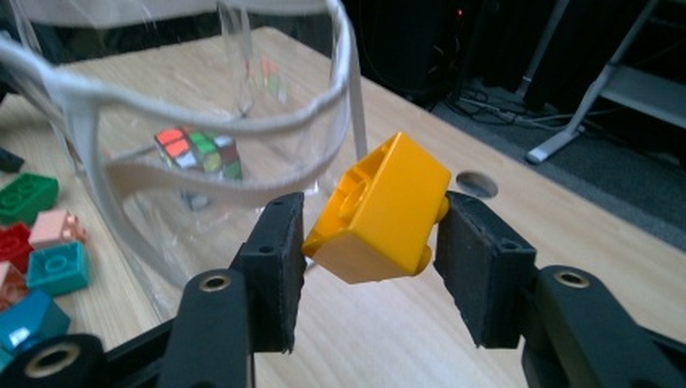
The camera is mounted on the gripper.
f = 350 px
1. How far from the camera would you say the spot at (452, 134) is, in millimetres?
About 488 mm.
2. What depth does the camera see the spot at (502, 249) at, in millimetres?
About 68 mm.
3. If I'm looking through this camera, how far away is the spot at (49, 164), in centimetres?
About 37.0 cm.
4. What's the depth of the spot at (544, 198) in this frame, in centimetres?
About 40.7 cm.
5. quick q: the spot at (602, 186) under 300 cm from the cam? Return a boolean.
True
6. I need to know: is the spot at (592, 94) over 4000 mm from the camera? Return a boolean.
False
